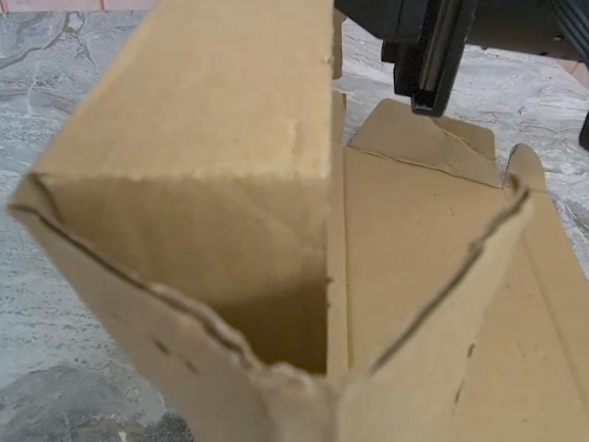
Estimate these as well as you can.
In this image, is the spot at pixel column 193, row 166 over 0.1 m away from the camera?
a. Yes
b. No

b.

Which lies at a shorter distance from the camera: the spot at pixel column 41, row 48 or the spot at pixel column 72, row 189?
a. the spot at pixel column 41, row 48
b. the spot at pixel column 72, row 189

b.

What's the camera's distance to the spot at pixel column 36, row 372?
a. 0.119 m
b. 0.216 m

b.

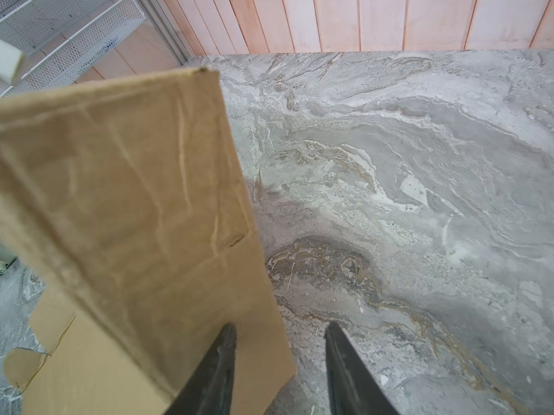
In this image, is the spot at pixel column 533, row 328 over 0.12 m away from the camera?
a. Yes
b. No

a.

Which lies at a shorter distance from the camera: the spot at pixel column 30, row 368 or the spot at pixel column 514, row 382?
a. the spot at pixel column 30, row 368
b. the spot at pixel column 514, row 382

b.

What's the camera's distance to the spot at pixel column 395, row 116?
a. 0.289 m
b. 0.166 m

a.

